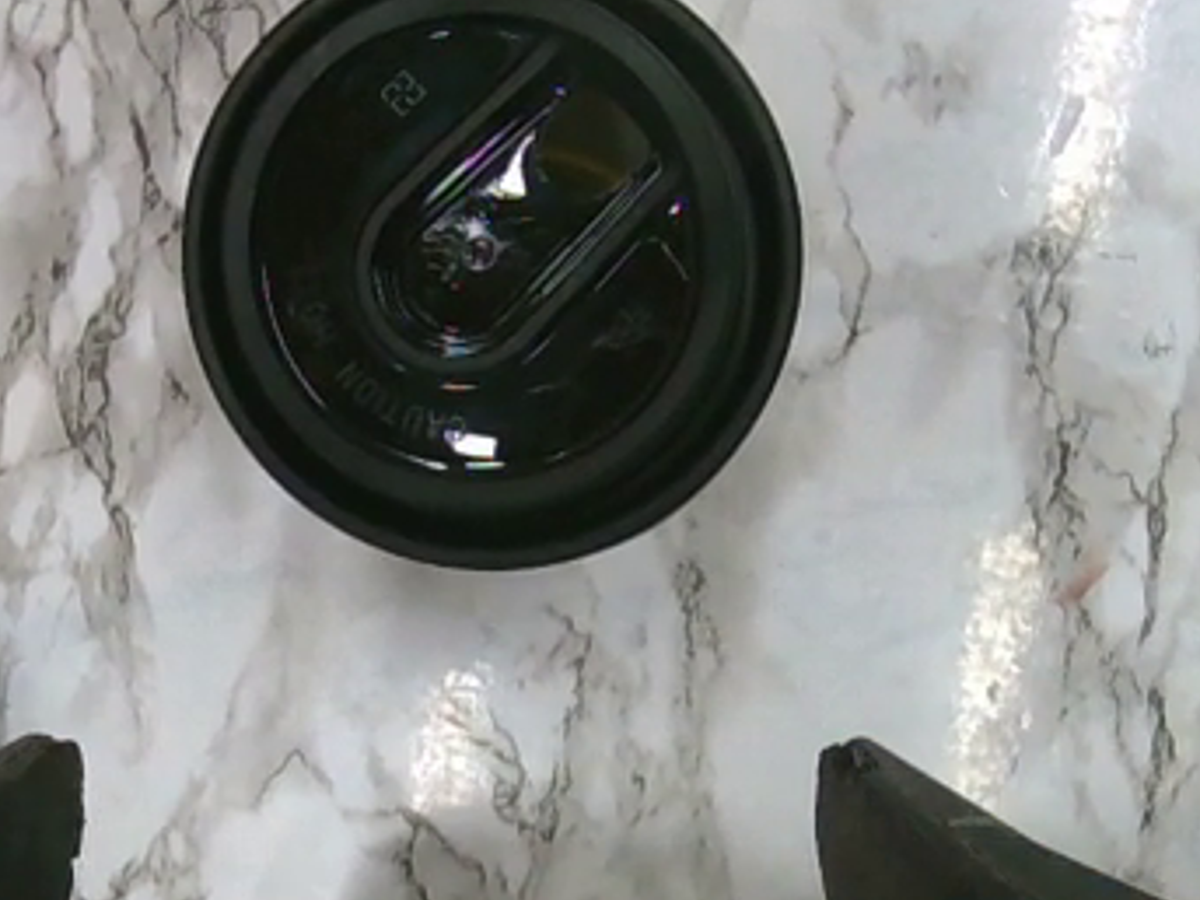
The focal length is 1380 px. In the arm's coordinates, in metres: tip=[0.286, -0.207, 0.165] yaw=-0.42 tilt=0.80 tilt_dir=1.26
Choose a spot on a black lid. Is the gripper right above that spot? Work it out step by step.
Black lid: at (488, 253)
Where the gripper would land: (555, 634)
Gap right in the image ≈ 0.000 m
Gap up in the image ≈ 0.063 m
Image right, in the arm's axes = (cos(yaw), sin(yaw)) = (cos(-0.42), sin(-0.42)) = (0.913, -0.408)
Image up, in the arm's axes = (-sin(yaw), cos(yaw)) = (0.408, 0.913)
Move = gap right × image right + gap up × image up = 0.000 × (0.913, -0.408) + 0.063 × (0.408, 0.913) = (0.026, 0.058) m
Target = tip + move = (0.286, -0.207) + (0.026, 0.058) = (0.312, -0.149) m
Length of the move = √(0.026² + 0.058²) = 0.064 m
Lined up (within 0.02 m)? 0.064 ≥ 0.02, so no
